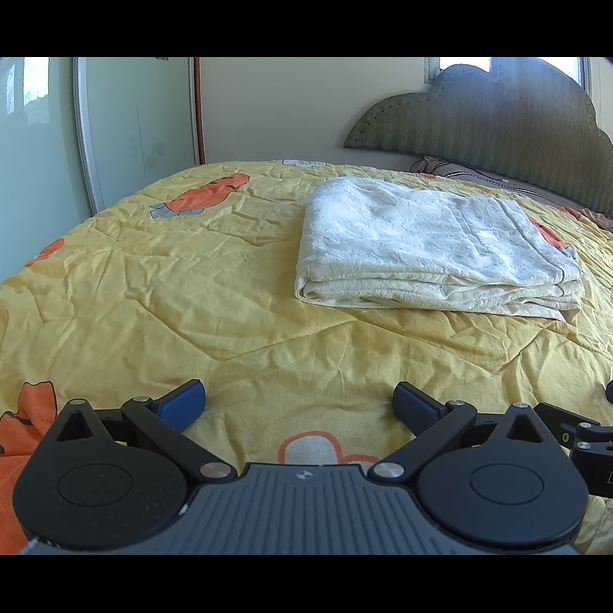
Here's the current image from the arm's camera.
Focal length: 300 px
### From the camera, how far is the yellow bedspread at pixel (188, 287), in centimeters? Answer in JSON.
{"estimate_cm": 21.2}

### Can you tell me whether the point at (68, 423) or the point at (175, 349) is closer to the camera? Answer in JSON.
{"estimate": "point at (68, 423)"}

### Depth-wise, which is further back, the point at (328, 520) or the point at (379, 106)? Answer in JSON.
{"estimate": "point at (379, 106)"}

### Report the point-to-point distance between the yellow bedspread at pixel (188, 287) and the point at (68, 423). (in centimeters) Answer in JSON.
{"estimate_cm": 15.5}

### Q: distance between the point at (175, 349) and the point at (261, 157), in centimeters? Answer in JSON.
{"estimate_cm": 142.2}

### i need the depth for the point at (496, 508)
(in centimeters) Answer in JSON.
{"estimate_cm": 4.1}

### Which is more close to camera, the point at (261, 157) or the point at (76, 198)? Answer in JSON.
{"estimate": "point at (76, 198)"}

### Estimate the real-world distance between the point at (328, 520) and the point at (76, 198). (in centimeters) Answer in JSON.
{"estimate_cm": 97.6}

